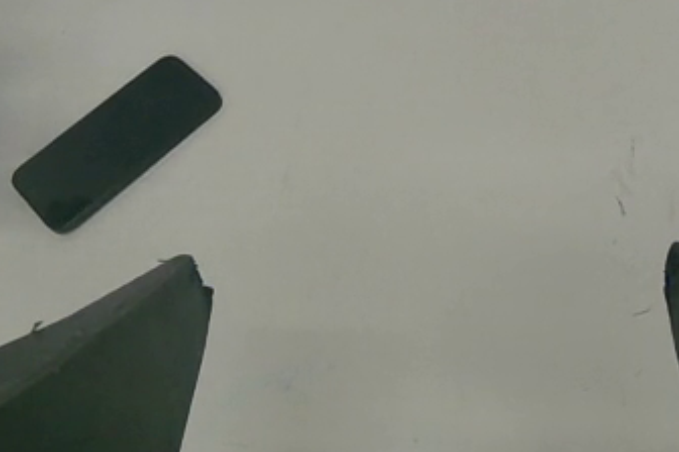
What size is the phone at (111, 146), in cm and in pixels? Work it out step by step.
True span ~ 14.5 cm
Edges: (33, 208), (200, 78)
Span in the image = sqrt((200 - 33)**2 + (208 - 78)**2) = 212 px
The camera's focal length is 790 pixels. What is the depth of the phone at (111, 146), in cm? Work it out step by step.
Depth = focal length * true span / span in the image = 790 * 14.5 / 212 = 54.0 cm
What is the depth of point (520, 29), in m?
0.565
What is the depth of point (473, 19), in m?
0.577
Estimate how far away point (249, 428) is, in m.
0.442
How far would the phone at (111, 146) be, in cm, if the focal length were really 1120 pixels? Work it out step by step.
Depth = focal length * true span / span in the image = 1120 * 14.5 / 212 = 76.6 cm
